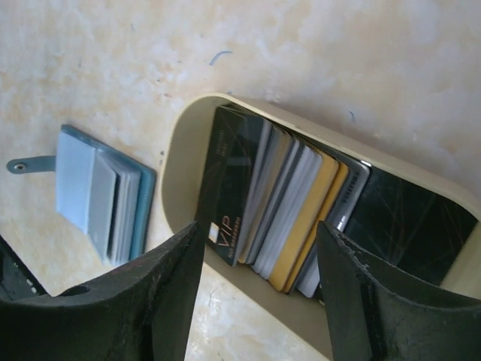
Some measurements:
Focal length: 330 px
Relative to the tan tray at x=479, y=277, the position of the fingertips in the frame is higher.
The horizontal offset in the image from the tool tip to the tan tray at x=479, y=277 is 9 centimetres right.
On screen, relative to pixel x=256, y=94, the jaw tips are lower.
